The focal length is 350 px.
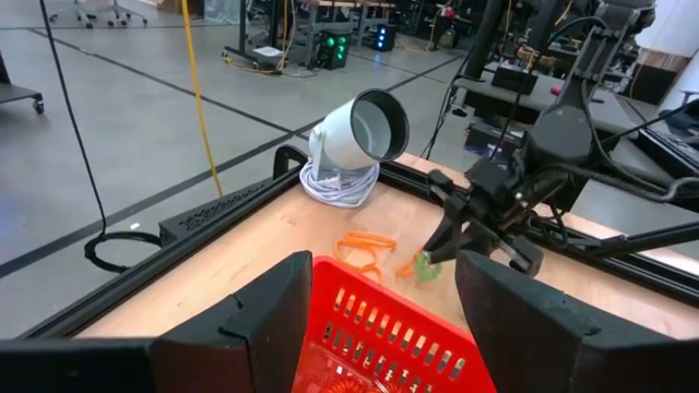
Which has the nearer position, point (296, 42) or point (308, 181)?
point (308, 181)

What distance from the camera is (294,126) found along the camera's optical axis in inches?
119.30

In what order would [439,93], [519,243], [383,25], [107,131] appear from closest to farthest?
[519,243], [107,131], [439,93], [383,25]

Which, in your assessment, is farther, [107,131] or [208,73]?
[208,73]

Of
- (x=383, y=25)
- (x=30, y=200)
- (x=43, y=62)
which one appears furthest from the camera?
(x=383, y=25)

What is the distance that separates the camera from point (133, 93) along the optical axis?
2.994 metres

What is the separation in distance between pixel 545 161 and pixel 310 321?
31.3 cm

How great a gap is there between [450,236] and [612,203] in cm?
73.5

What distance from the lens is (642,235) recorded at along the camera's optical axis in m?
0.548

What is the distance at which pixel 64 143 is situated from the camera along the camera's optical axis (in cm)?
216.4

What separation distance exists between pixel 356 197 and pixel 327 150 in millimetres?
97

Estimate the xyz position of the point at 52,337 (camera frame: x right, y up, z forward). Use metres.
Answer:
(-0.270, -0.125, 0.316)

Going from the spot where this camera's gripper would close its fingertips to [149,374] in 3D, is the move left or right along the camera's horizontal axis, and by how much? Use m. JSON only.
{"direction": "left", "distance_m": 0.030}

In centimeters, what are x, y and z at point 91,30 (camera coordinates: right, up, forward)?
(-322.9, 210.3, 432.4)

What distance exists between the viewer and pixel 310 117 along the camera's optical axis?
3.271m

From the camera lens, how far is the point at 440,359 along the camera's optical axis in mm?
180

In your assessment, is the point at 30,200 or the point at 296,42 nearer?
the point at 30,200

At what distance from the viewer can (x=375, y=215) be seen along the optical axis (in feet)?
1.940

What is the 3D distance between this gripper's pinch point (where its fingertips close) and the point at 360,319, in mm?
99

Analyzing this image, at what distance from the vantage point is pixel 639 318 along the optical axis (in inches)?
19.63

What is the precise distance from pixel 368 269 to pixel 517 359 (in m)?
0.410

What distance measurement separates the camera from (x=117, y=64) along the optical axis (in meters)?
3.501

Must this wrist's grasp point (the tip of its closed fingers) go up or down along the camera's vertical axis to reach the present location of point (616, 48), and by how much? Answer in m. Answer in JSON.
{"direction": "up", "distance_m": 0.206}

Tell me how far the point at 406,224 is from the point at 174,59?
427.7 centimetres

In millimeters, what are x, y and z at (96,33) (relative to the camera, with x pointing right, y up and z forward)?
(-3102, 2023, 4243)

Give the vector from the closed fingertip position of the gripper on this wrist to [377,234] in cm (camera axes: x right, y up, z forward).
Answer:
(2.9, -3.4, 44.2)

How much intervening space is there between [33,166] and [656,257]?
2.657 m
